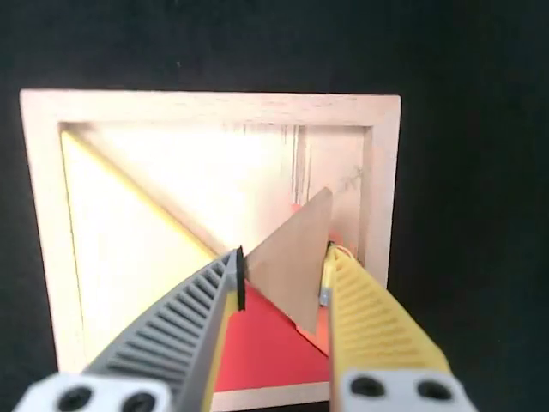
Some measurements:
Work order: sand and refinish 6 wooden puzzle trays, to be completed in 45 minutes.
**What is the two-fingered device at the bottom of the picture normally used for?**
Gripping and moving objects

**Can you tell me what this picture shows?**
A gripper with grey and yellow fingers is at a tan triangular piece over a square wooden tray that contains yellow and red pieces, all on a dark surface.

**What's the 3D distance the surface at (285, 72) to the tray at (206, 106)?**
~2.9 cm

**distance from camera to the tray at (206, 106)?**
~12.4 cm

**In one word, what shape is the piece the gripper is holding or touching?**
Triangle

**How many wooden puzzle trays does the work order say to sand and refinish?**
The work order says to sand and refinish 6 wooden puzzle trays.

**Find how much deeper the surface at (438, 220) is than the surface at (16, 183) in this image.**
~2.2 cm

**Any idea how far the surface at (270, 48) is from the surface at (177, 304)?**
~8.5 cm

